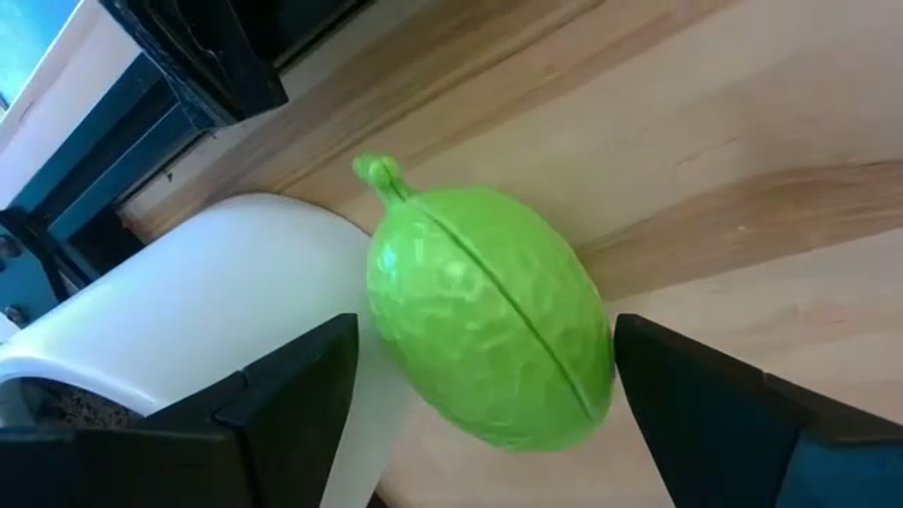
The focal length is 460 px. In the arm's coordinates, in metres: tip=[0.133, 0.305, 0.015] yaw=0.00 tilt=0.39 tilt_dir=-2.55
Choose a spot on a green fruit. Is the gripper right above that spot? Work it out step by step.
Green fruit: pixel (488, 339)
Where the gripper would land: (497, 337)
Offset right in the image: about 0.002 m
Offset up in the image: about 0.014 m
Image right, in the arm's axes = (cos(yaw), sin(yaw)) = (cos(0.00), sin(0.00)) = (1.000, 0.000)
Image up, in the arm's axes = (-sin(yaw), cos(yaw)) = (0.000, 1.000)
Move = offset right * image right + offset up * image up = 0.002 * (1.000, 0.000) + 0.014 * (0.000, 1.000) = (0.002, 0.014) m
New position = tip + move = (0.133, 0.305) + (0.002, 0.014) = (0.135, 0.319) m
Distance to move = sqrt(0.002^2 + 0.014^2) = 0.014 m
Lined up (within 0.02 m)? 0.014 < 0.02, so yes
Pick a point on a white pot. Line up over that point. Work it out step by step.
White pot: pixel (212, 325)
Where the gripper would land: (497, 337)
Offset right in the image: about -0.057 m
Offset up in the image: about 0.009 m
Image right, in the arm's axes = (cos(yaw), sin(yaw)) = (cos(0.00), sin(0.00)) = (1.000, 0.000)
Image up, in the arm's axes = (-sin(yaw), cos(yaw)) = (0.000, 1.000)
Move = offset right * image right + offset up * image up = -0.057 * (1.000, 0.000) + 0.009 * (0.000, 1.000) = (-0.057, 0.009) m
New position = tip + move = (0.133, 0.305) + (-0.057, 0.009) = (0.076, 0.314) m
Distance to move = sqrt((-0.057)^2 + 0.009^2) = 0.058 m
Lined up before moving (within 0.02 m)? 0.058 >= 0.02, so no
